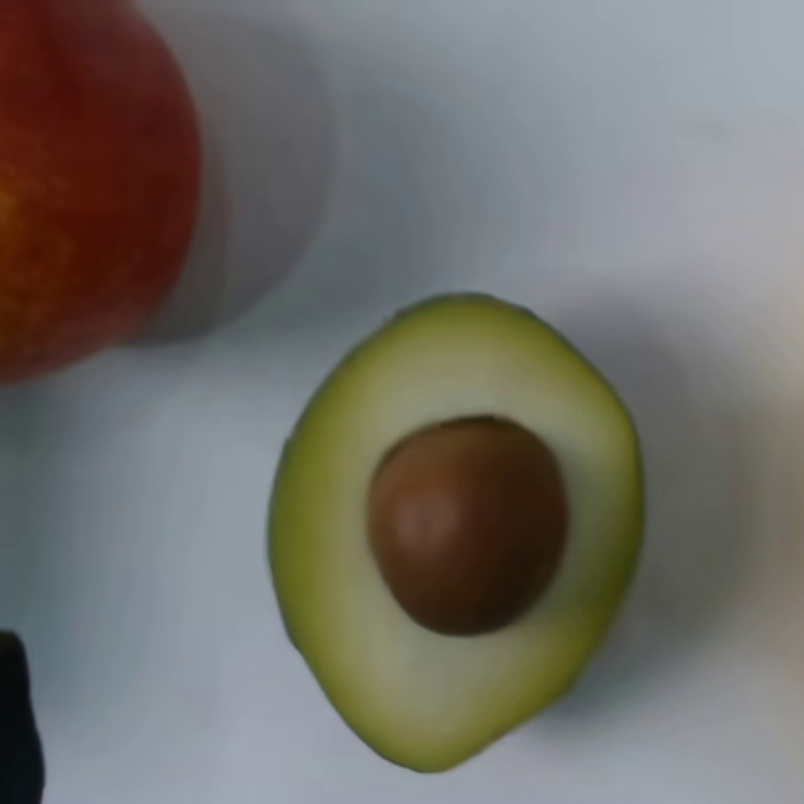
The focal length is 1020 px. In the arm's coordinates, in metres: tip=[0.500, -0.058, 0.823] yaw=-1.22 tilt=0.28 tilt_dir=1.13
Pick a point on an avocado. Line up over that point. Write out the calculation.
Avocado: at (463, 536)
Spot straight below the gripper: (452, 539)
Gap right in the image: about 0.002 m
Gap up in the image: about 0.000 m
Image right, in the arm's axes = (cos(yaw), sin(yaw)) = (cos(-1.22), sin(-1.22)) = (0.344, -0.939)
Image up, in the arm's axes = (-sin(yaw), cos(yaw)) = (0.939, 0.344)
Move = gap right * image right + gap up * image up = 0.002 * (0.344, -0.939) + 0.000 * (0.939, 0.344) = (0.001, -0.002) m
New position = tip + move = (0.500, -0.058) + (0.001, -0.002) = (0.501, -0.060) m
Length of the move = sqrt(0.001^2 + (-0.002)^2) = 0.002 m
Lined up before the move (within 0.02 m)? 0.002 < 0.02, so yes
